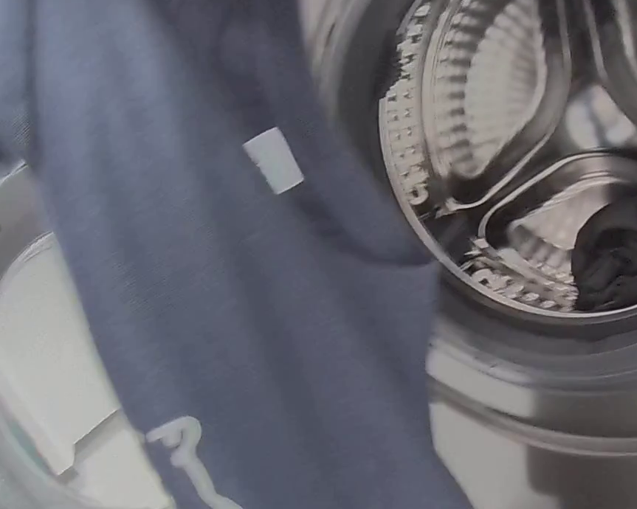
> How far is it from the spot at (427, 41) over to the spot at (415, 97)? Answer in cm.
8.2 cm
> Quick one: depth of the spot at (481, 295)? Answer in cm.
34.1 cm
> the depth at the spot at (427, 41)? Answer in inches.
20.3 in
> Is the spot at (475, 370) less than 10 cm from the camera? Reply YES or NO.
NO
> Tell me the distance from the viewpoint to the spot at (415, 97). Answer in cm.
54.0 cm
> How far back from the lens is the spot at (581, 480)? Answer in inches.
9.8 in
